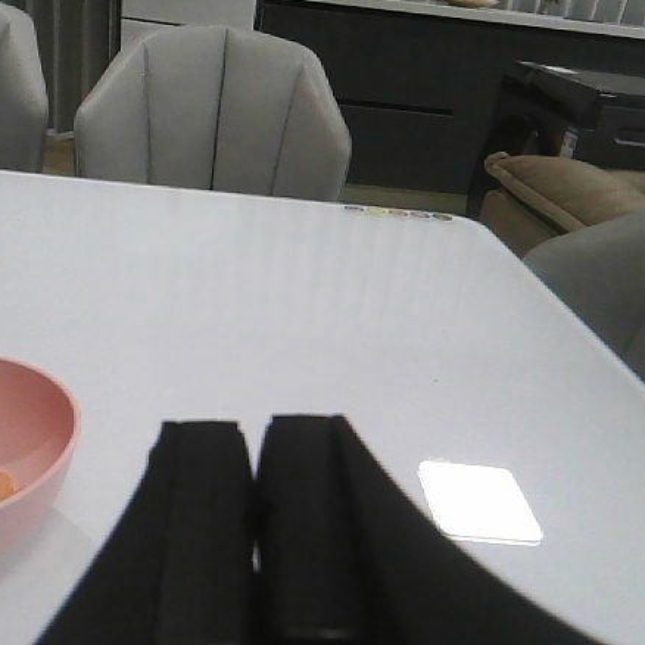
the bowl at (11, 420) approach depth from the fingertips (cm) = 24.1
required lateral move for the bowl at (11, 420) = left
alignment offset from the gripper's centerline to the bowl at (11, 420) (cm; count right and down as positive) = [-12.7, 14.0]
